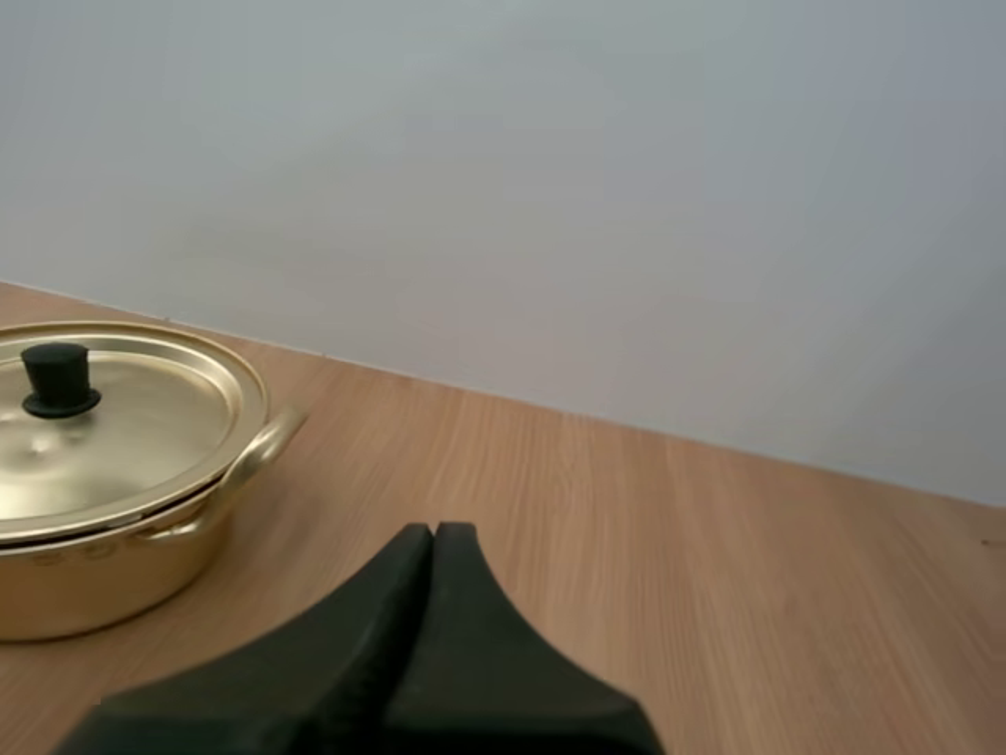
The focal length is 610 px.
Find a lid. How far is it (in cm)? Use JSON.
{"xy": [123, 416], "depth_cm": 27.1}
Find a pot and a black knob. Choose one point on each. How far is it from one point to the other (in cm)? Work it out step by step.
Pot: at (128, 471), depth ~ 24.3 cm
Black knob: at (57, 365), depth ~ 25.2 cm
Offset in the image plane ~ 5.6 cm
Depth offset = 25.2 - 24.3 = 0.9 cm
Total distance = sqrt(offset in the image plane**2 + depth offset**2) = sqrt(5.6**2 + 0.9**2) = 5.7 cm
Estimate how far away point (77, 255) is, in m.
0.493
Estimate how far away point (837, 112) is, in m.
0.379
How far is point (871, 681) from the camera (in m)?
0.311
